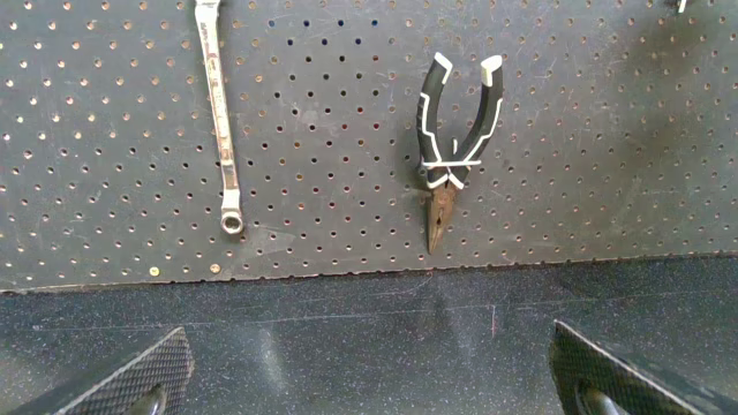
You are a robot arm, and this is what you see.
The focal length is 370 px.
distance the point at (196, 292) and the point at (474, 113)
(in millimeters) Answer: 277
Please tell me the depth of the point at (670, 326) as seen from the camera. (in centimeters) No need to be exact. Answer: 29
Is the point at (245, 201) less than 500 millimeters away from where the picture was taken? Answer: Yes
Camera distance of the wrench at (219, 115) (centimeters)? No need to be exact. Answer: 28
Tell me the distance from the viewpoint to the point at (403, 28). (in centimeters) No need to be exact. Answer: 29
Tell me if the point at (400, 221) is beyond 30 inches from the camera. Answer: No
